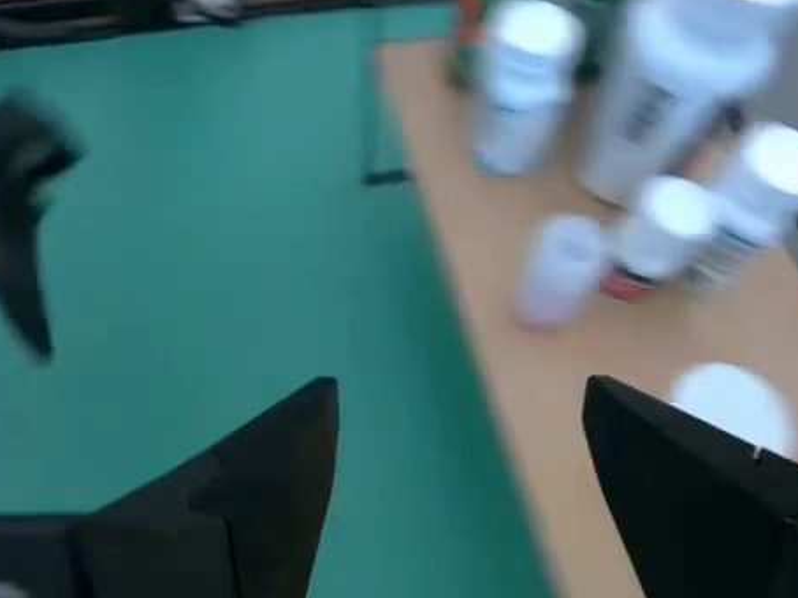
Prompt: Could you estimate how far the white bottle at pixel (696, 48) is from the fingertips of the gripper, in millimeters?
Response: I estimate 212 mm.

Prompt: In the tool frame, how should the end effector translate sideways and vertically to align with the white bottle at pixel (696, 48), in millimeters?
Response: Move the gripper 112 mm to the right and 72 mm up.

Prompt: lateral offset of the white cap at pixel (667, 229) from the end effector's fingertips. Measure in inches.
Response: 4 in to the right, more or less.

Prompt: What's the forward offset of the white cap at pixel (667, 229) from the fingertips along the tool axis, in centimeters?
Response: 15 cm or so.

